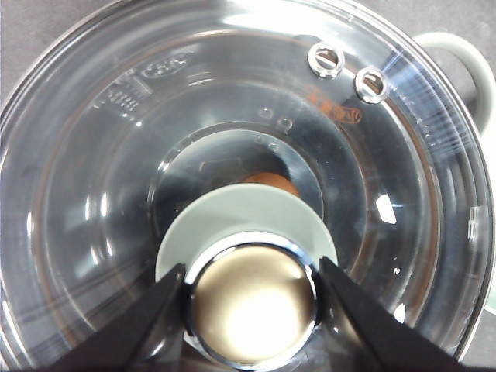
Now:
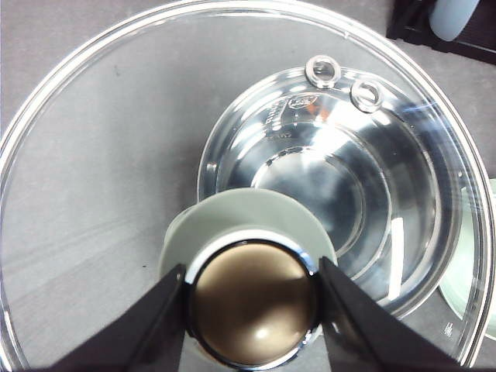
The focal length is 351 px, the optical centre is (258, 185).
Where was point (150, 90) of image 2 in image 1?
out of view
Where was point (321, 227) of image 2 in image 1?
moved
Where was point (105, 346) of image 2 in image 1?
on the gripper
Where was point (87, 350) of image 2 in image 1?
on the gripper
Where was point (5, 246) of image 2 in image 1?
out of view
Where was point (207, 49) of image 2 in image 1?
out of view
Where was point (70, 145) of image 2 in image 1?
out of view
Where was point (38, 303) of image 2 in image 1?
out of view
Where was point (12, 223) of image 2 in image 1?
out of view
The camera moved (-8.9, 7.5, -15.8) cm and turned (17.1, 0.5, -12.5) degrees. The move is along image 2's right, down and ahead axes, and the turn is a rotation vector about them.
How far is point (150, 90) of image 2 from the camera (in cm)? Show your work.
Match in image 1: out of view, so can't triangulate
Depth by eye ~ 46.0 cm
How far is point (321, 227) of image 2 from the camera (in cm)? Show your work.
Match in image 1: it moved, so can't triangulate
Depth by eye ~ 14.3 cm
